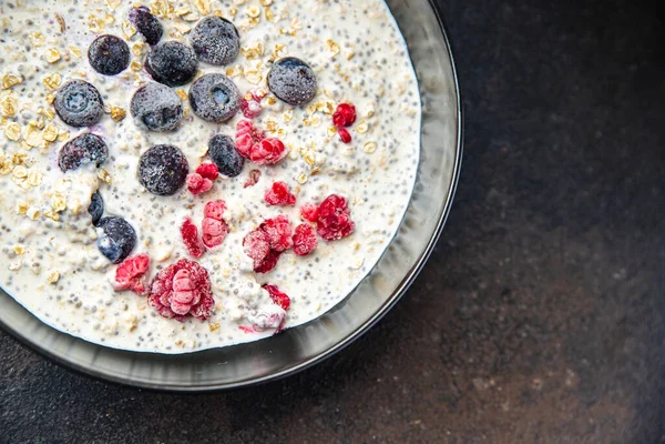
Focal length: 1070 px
- the blueberry at pixel [163, 170] range from camera: 30 cm.
- range the blueberry at pixel [163, 170] to the crushed raspberry at pixel [182, 291]: 3 cm.
- sensor-to-crushed raspberry at pixel [182, 291] distance: 30 cm.
- line length pixel [203, 213] to pixel [3, 208]: 6 cm.
- real distance pixel [190, 39] to pixel [82, 91]: 3 cm.
